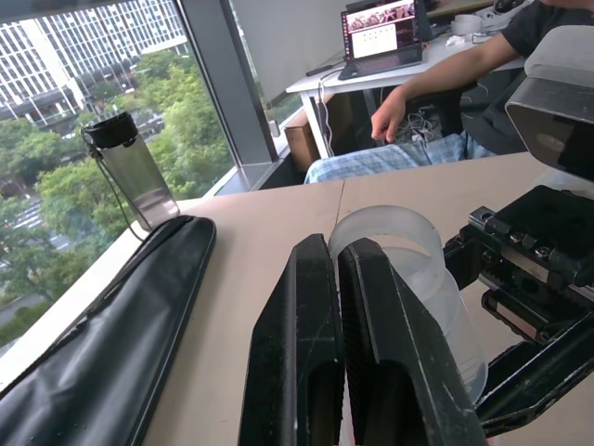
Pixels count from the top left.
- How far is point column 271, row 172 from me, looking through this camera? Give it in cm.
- ~113.2 cm
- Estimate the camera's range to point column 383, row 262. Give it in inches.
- ~3.1 in
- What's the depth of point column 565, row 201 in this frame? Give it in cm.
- ~14.0 cm
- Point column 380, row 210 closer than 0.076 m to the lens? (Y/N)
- N
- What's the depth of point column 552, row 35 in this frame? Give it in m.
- ~0.109 m
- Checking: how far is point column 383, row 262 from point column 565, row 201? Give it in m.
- ~0.103 m
